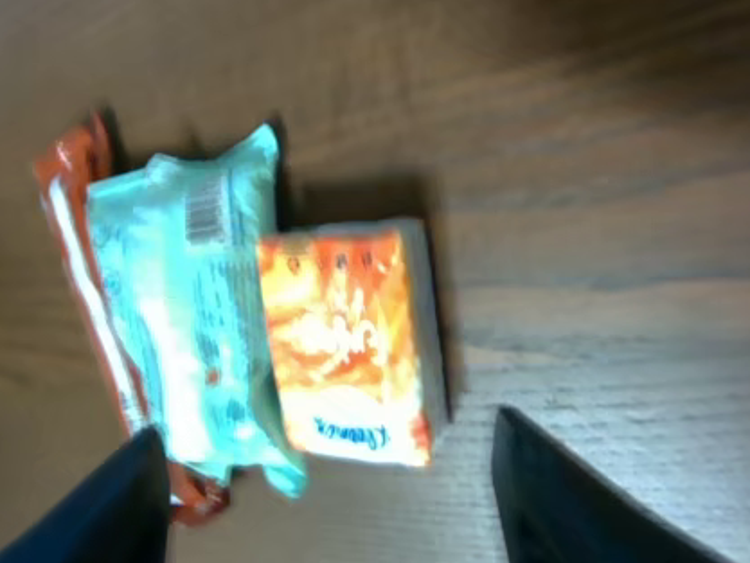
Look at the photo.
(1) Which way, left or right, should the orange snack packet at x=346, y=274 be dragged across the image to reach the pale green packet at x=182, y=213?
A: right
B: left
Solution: B: left
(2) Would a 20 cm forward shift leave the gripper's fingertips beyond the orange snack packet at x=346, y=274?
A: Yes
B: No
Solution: A: Yes
